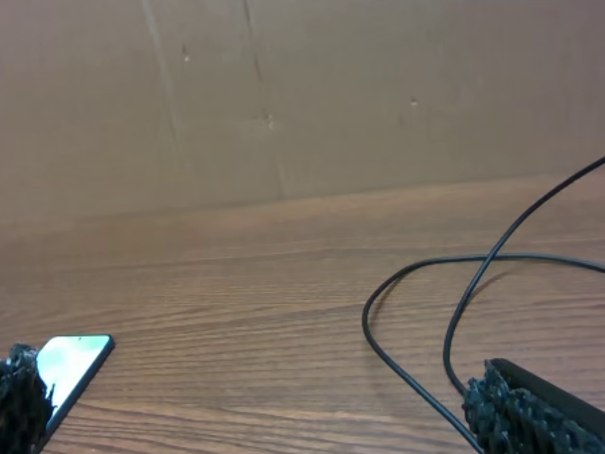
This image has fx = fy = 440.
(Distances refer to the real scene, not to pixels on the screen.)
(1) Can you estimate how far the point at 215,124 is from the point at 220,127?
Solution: 0.9 cm or so.
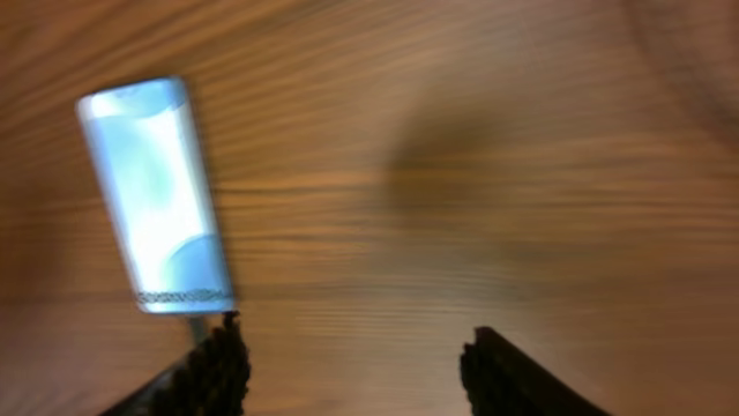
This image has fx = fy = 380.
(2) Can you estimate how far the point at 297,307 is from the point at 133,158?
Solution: 14.5 cm or so.
